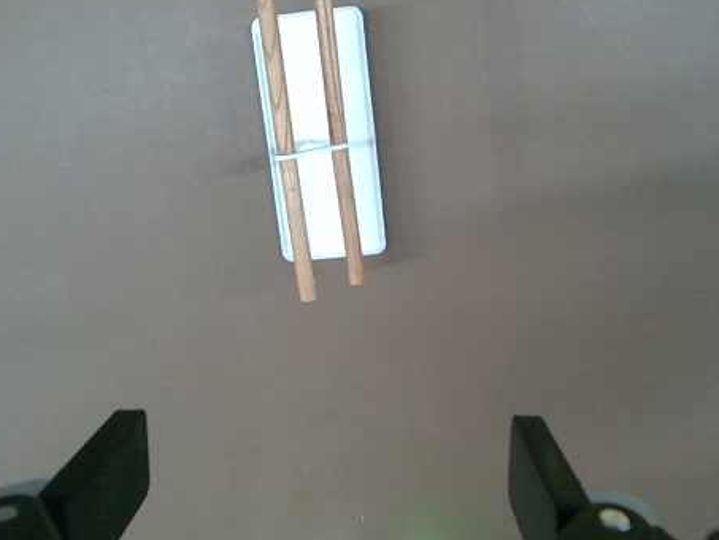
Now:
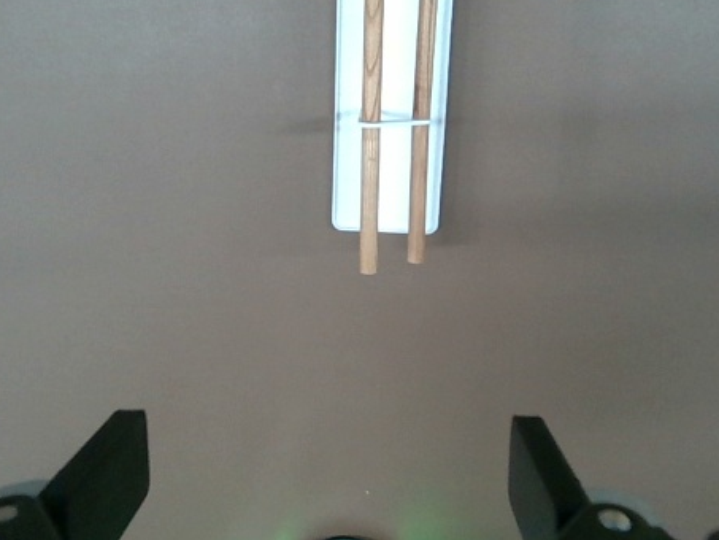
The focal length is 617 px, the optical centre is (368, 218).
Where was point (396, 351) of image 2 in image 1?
[367, 373]
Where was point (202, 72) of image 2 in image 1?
[138, 128]
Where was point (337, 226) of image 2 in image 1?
[287, 257]
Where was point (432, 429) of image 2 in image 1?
[416, 446]
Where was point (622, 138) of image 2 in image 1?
[554, 133]
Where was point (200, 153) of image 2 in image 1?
[148, 205]
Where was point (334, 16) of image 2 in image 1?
[254, 57]
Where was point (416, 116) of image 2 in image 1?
[333, 142]
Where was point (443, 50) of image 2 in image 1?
[362, 73]
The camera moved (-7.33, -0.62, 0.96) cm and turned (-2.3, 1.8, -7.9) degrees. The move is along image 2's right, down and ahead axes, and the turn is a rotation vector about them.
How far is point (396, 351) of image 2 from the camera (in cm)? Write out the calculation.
Same point in image 1: (367, 373)
Lens distortion: small
Corrected for the turn = (367, 373) rotated by (2.3, -1.8, 7.9) degrees = (328, 344)
Parallax in x = 328 - 396 = -68 px
Pixels from centre = 328 - 368 = -40 px
Depth = (focal length · move right - pixels from centre · move ahead) / parallax = (617 · (-7.33) - (-40) · 0.96) / (-68) = (-4522.61 - (-38.4)) / (-68) = -4484.21 / (-68) = 65.9 cm
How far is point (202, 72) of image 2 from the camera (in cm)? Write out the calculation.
Same point in image 1: (138, 128)
Lens distortion: small
Corrected for the turn = (138, 128) rotated by (2.3, -1.8, 7.9) degrees = (130, 69)
Parallax in x = 130 - 202 = -72 px
Pixels from centre = 130 - 368 = -238 px
Depth = (focal length · move right - pixels from centre · move ahead) / parallax = (617 · (-7.33) - (-238) · 0.96) / (-72) = (-4522.61 - (-228.48)) / (-72) = -4294.13 / (-72) = 59.6 cm
